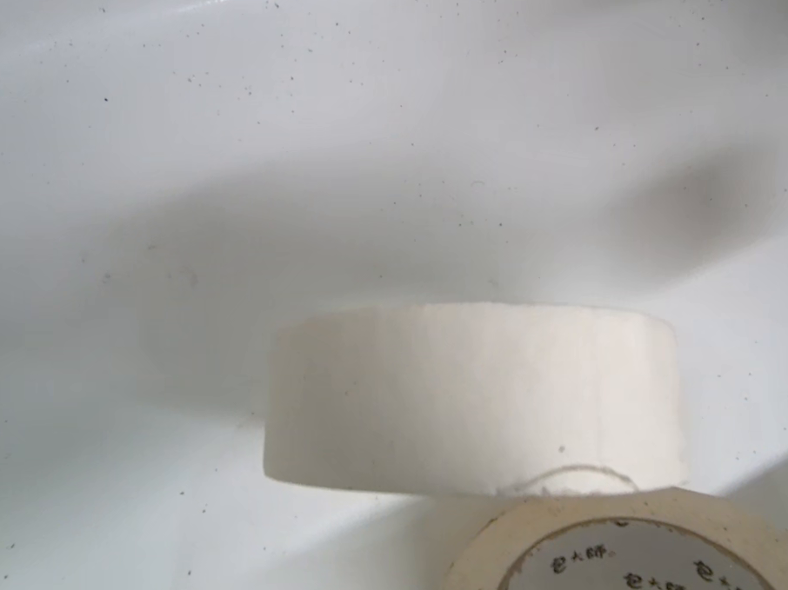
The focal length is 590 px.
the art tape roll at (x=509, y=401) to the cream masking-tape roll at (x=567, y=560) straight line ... 10 cm
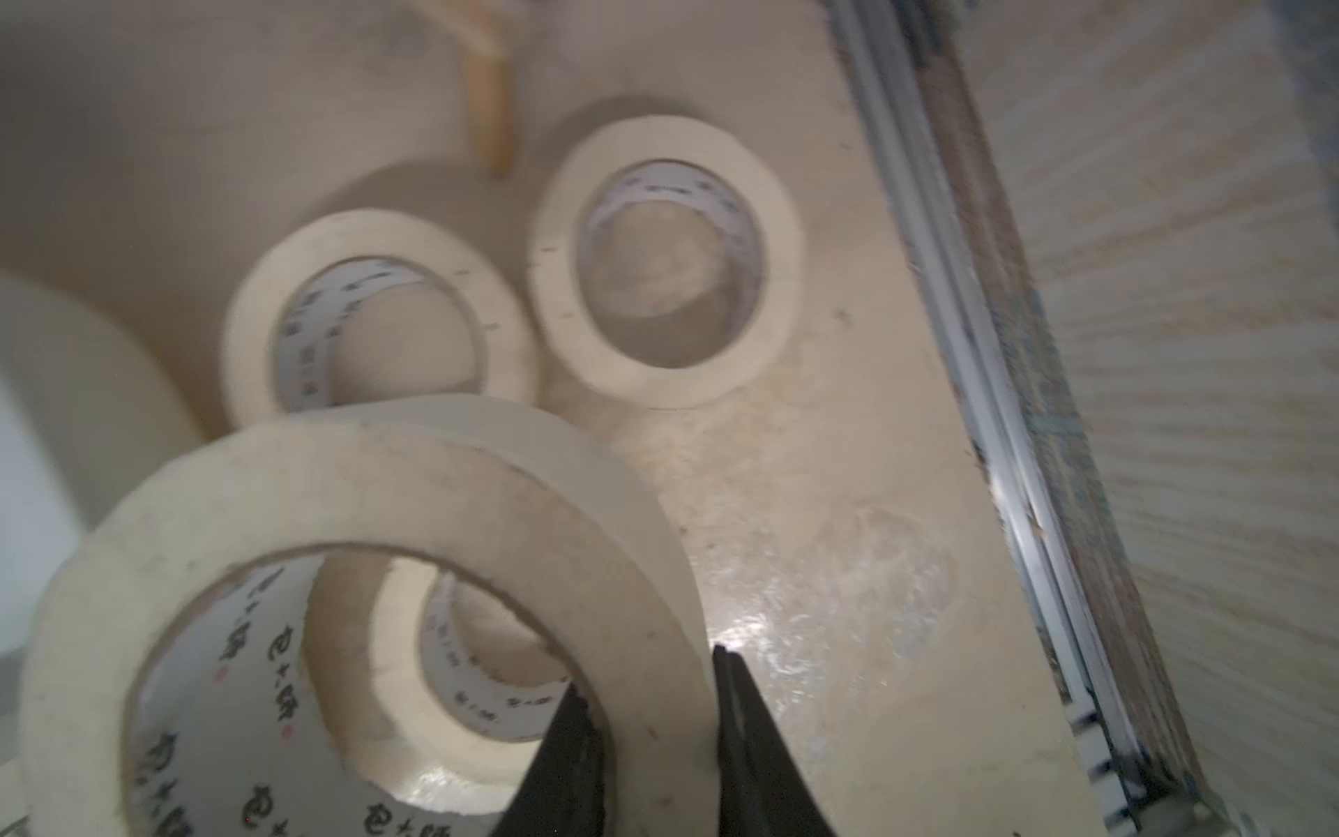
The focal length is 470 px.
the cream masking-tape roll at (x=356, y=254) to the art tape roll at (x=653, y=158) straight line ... 12 cm
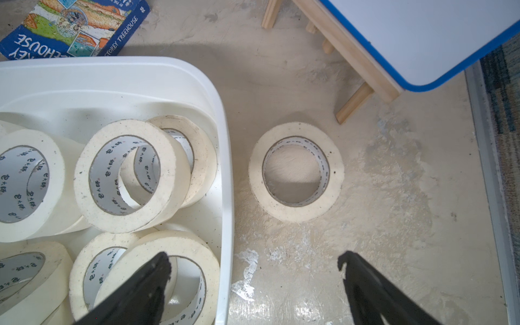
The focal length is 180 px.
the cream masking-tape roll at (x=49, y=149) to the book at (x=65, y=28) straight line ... 21 cm
